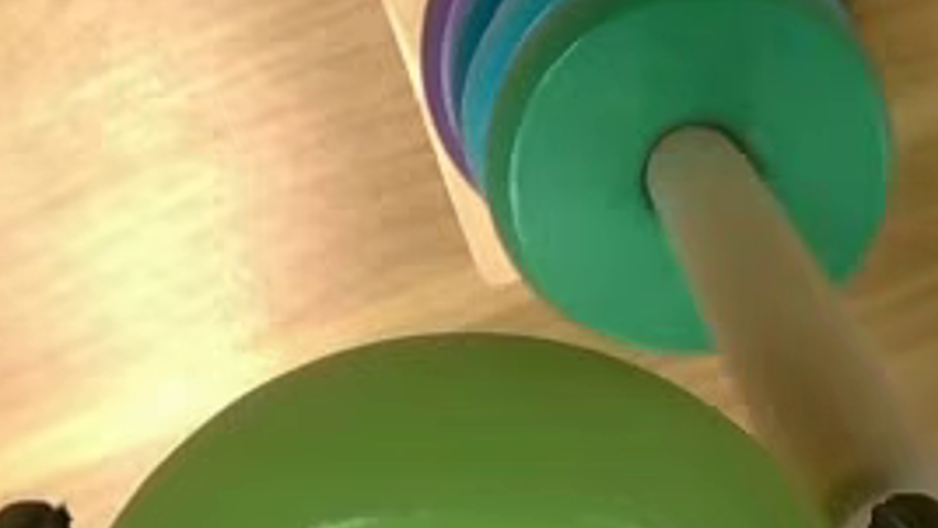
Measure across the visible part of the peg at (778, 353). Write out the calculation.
Physical size ≈ 1.3 cm
Edge pixels: (732, 383), (844, 313)
Apparent size = √((844 - 732)² + (383 - 313)²) = 132 px
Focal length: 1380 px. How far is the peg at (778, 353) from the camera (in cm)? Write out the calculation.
Distance = focal length · physical size / apparent size = 1380 · 1.3 / 132 = 13.6 cm
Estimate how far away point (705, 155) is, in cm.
18.2
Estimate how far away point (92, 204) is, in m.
0.296
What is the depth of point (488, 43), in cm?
21.3
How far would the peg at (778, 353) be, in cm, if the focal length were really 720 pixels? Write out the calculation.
Distance = focal length · physical size / apparent size = 720 · 1.3 / 132 = 7.1 cm
